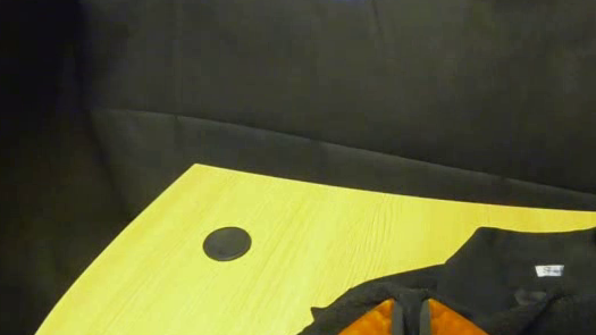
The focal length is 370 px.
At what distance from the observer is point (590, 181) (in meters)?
0.384

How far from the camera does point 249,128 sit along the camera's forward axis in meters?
0.651

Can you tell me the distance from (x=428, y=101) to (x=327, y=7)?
222 mm

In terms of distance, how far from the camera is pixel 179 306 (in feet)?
0.919

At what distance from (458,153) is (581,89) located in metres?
0.209

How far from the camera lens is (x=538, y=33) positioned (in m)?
0.350

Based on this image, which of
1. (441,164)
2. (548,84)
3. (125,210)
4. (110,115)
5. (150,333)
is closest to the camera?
(150,333)

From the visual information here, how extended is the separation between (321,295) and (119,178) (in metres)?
0.691

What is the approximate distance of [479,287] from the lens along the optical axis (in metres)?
0.258

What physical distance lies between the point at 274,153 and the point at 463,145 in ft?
1.088

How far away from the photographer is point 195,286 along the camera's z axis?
30.0 cm

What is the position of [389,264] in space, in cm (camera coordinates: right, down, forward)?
(7.8, 10.0, 30.8)

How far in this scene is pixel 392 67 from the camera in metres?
0.482

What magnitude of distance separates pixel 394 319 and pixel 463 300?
174 millimetres

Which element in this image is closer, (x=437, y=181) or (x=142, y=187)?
(x=437, y=181)

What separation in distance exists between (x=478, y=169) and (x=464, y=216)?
0.496 ft

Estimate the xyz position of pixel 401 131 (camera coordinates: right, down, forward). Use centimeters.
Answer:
(15.2, -6.1, 51.6)

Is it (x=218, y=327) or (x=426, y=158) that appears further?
(x=426, y=158)

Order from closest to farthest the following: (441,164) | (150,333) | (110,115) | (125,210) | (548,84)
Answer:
1. (150,333)
2. (548,84)
3. (441,164)
4. (110,115)
5. (125,210)

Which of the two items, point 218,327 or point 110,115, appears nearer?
point 218,327

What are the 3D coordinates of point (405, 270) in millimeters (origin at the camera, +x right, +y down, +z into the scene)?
(90, 106, 299)

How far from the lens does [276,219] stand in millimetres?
383

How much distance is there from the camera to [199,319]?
266mm
